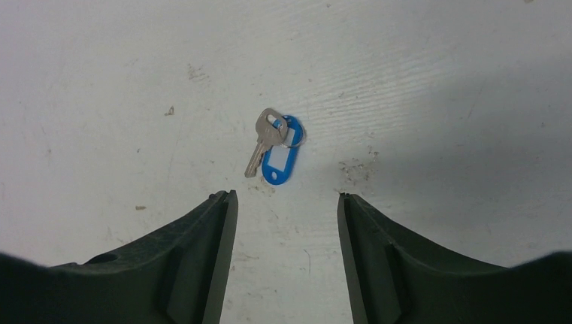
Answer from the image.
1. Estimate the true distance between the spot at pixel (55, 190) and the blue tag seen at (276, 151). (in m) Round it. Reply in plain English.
Taking depth into account, the spot at pixel (55, 190) and the blue tag seen at (276, 151) are 0.25 m apart.
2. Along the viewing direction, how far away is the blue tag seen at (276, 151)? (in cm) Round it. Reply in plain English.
In this image, the depth of the blue tag seen at (276, 151) is roughly 23 cm.
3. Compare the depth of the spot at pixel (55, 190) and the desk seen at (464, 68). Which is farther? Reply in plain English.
Of the spot at pixel (55, 190) and the desk seen at (464, 68), the more distant from the viewpoint is the spot at pixel (55, 190).
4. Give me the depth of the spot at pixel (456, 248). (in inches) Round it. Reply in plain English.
The estimated depth of the spot at pixel (456, 248) from the camera is 7 in.
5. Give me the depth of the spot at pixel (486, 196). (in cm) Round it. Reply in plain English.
The range from the camera to the spot at pixel (486, 196) is 18 cm.
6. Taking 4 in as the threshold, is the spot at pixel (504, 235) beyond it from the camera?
yes
